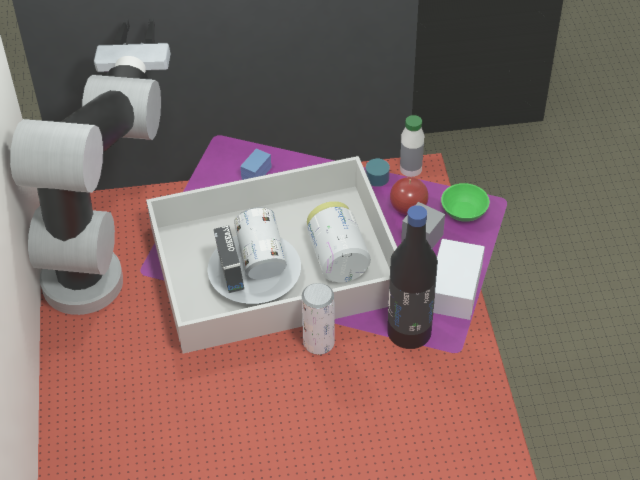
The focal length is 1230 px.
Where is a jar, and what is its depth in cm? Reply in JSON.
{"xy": [337, 242], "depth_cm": 212.6}
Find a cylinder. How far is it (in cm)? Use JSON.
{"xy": [378, 172], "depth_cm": 232.1}
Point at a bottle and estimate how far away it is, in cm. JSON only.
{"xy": [412, 147], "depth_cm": 229.6}
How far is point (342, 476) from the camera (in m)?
1.923
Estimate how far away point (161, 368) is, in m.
2.065
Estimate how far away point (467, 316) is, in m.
2.118
